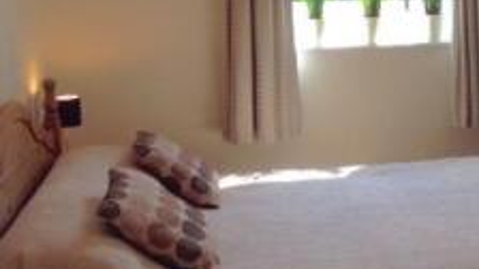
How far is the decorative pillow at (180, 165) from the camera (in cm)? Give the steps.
Endpoints: (133, 139), (219, 199)
Actual size ≈ 40.3 cm
Size in the image = sqrt((219 - 133)^2 + (199 - 139)^2) = 105 px
Focal length ≈ 890 px
Depth = focal length * actual size / size in the image = 890 * 40.3 / 105 = 341.6 cm
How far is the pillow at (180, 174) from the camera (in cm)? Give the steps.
Endpoints: (132, 141), (219, 200)
Actual size ≈ 40.3 cm
Size in the image = sqrt((219 - 132)^2 + (200 - 141)^2) = 105 px
Depth = focal length * actual size / size in the image = 890 * 40.3 / 105 = 341.6 cm
